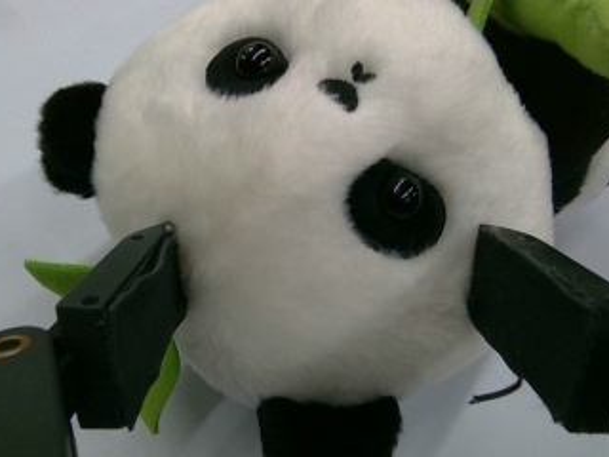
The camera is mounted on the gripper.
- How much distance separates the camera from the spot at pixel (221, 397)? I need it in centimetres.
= 14.6
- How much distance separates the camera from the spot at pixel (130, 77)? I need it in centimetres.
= 9.8
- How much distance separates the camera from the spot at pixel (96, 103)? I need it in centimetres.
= 11.8
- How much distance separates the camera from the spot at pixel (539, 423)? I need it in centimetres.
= 16.6
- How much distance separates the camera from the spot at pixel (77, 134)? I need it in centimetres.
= 11.6
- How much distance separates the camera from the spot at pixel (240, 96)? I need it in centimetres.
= 9.6
